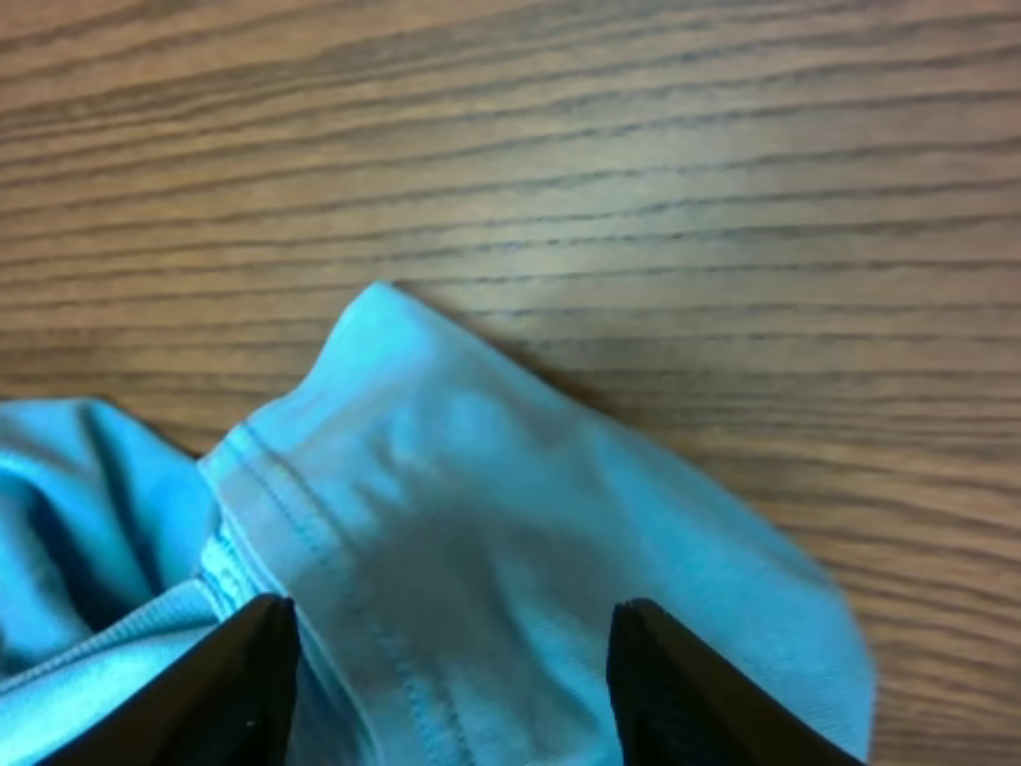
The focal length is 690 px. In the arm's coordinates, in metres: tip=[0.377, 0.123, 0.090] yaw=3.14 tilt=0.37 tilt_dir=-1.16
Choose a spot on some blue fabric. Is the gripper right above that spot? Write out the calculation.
Blue fabric: pixel (20, 552)
Spot straight below the gripper: (485, 536)
Gap right in the picture ≈ -0.122 m
Gap up in the picture ≈ -0.017 m
Picture right, in the arm's axes = (cos(yaw), sin(yaw)) = (cos(3.14), sin(3.14)) = (-1.000, 0.002)
Picture up, in the arm's axes = (-sin(yaw), cos(yaw)) = (-0.002, -1.000)
Move = gap right × picture right + gap up × picture up = -0.122 × (-1.000, 0.002) + (-0.017) × (-0.002, -1.000) = (0.122, 0.017) m
Target = tip + move = (0.377, 0.123) + (0.122, 0.017) = (0.499, 0.140) m
Distance to move = √(0.122² + 0.017²) = 0.123 m
Lined up (within 0.02 m)? 0.123 ≥ 0.02, so no
